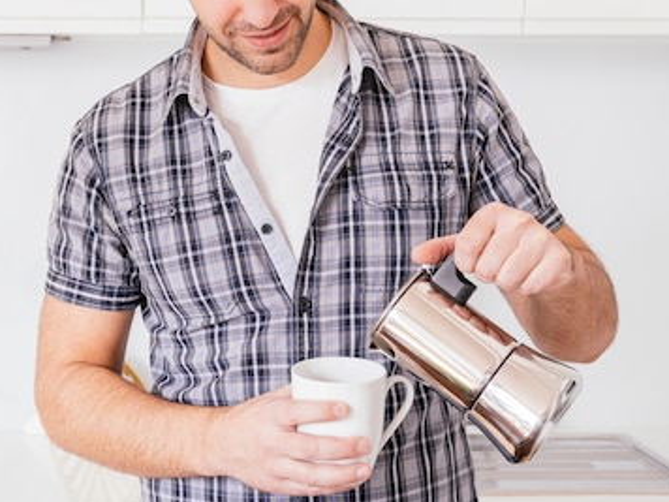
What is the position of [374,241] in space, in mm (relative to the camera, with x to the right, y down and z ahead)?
(44, -10, 1394)

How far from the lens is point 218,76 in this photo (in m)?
1.47

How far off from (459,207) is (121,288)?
15.7 inches

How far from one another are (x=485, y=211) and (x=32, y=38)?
1228 millimetres

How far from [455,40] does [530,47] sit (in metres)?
0.20

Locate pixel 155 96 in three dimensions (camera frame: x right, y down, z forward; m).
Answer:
(-0.21, -0.18, 1.47)

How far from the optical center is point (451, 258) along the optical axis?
1256 millimetres

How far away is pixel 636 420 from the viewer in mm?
2550

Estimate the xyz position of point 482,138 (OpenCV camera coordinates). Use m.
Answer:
(0.17, -0.13, 1.46)

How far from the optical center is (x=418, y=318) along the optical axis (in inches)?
48.6

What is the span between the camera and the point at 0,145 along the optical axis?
2389 mm

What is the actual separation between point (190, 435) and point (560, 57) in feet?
4.65

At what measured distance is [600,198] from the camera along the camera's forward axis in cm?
251

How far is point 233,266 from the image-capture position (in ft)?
4.59

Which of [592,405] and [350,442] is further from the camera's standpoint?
[592,405]

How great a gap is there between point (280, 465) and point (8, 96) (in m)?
1.44

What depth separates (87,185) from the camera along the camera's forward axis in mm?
1458

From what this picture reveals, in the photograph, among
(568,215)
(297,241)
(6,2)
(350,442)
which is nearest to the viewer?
(350,442)

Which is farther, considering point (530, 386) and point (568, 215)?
point (568, 215)

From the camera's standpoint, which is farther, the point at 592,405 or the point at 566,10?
the point at 592,405

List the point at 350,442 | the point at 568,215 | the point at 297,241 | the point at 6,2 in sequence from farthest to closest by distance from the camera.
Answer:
the point at 568,215 → the point at 6,2 → the point at 297,241 → the point at 350,442

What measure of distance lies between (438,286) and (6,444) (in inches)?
52.6

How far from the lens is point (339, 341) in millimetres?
1376
